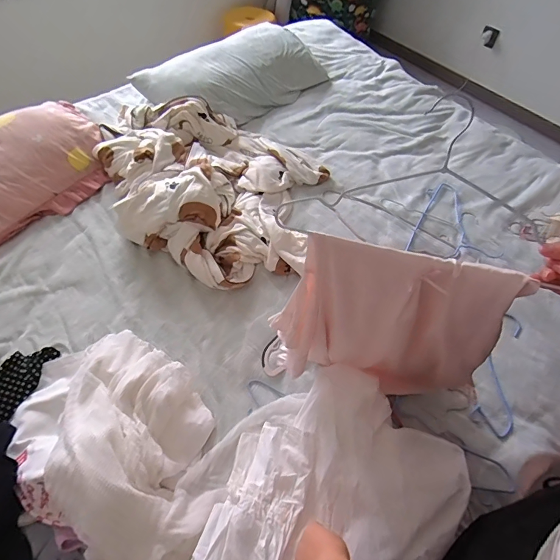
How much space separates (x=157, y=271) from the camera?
100.4cm

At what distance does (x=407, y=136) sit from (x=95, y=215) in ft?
3.508

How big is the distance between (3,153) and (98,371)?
777 mm

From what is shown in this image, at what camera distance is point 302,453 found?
691 mm

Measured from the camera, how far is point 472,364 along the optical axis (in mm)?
621

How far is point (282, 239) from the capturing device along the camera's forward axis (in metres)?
0.998

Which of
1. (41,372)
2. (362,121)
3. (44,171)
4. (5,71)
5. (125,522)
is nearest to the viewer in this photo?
(125,522)

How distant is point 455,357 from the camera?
0.599 metres

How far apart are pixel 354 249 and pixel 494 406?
22.18 inches

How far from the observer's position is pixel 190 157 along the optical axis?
1168mm

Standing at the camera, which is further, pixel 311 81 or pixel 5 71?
pixel 5 71

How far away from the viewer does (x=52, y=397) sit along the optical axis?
2.595 feet

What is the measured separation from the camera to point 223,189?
1.117m

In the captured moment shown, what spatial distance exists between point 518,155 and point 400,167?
400 mm

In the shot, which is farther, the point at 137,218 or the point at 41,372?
the point at 137,218

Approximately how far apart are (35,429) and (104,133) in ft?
3.010

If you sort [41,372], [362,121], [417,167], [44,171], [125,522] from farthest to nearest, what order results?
[362,121]
[417,167]
[44,171]
[41,372]
[125,522]

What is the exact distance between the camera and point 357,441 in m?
0.669

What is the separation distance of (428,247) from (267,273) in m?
0.455

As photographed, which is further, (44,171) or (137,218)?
(44,171)

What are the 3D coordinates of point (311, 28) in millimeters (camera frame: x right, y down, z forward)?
(149, -1196, 1819)

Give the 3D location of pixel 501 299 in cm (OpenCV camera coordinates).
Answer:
(27.8, 2.5, 48.1)

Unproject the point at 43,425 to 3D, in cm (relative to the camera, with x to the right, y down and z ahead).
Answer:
(-47.0, 28.9, 76.1)
